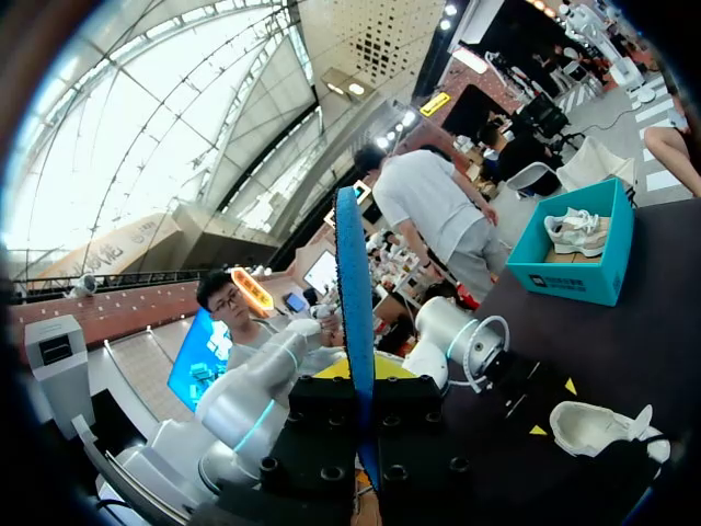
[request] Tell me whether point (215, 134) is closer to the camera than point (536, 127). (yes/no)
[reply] No.
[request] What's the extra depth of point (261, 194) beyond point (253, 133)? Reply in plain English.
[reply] Something like 1.50 m.
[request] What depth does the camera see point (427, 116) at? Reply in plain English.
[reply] I'd say 4.89 m.
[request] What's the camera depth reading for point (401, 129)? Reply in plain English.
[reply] Roughly 5.64 m from the viewpoint.
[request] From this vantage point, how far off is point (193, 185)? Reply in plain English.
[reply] 3.79 m or so.
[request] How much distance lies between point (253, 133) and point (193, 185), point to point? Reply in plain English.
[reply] Around 1.86 m.
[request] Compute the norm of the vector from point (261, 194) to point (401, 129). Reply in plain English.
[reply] About 4.37 m, straight-line.
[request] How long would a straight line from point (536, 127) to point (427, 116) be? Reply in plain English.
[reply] ~3.32 m
